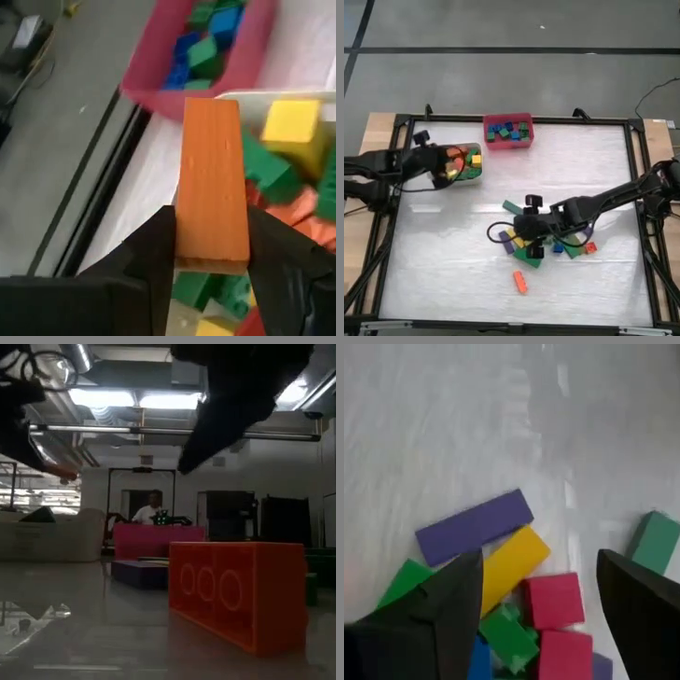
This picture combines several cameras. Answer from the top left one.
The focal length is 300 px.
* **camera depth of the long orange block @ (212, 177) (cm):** 10.6
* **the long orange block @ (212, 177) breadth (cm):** 2.3
